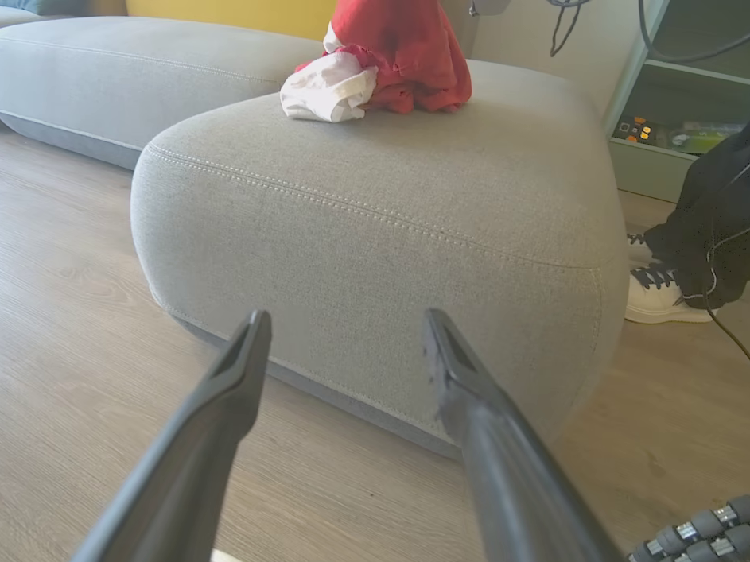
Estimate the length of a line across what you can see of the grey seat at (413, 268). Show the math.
Actual size ~ 55.3 cm
Edges: (167, 310), (622, 234)
Size in the image = sqrt((622 - 167)**2 + (310 - 234)**2) = 461 px
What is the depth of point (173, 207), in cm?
44.6
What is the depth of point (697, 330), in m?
0.829
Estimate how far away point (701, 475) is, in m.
0.548
